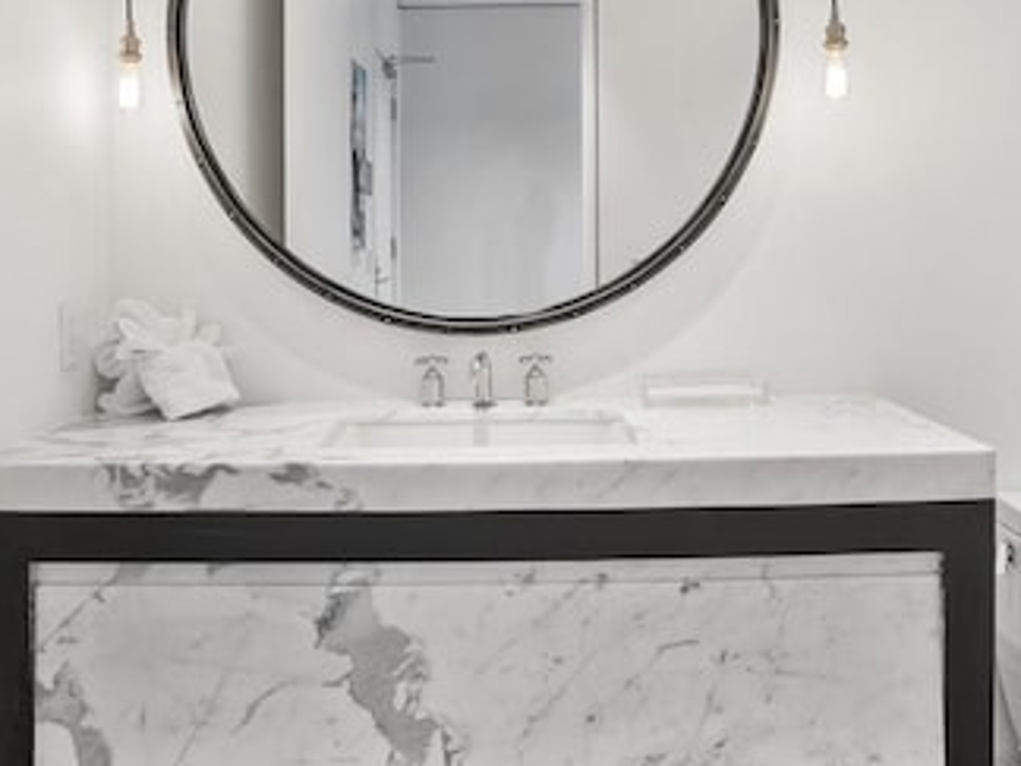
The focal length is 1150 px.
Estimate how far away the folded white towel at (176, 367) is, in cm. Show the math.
Endpoints: (92, 359), (229, 360)
Physical size ≈ 25.4 cm
Apparent size = √((229 - 92)² + (360 - 359)²) = 137 px
Depth = focal length · physical size / apparent size = 1150 · 25.4 / 137 = 213.2 cm
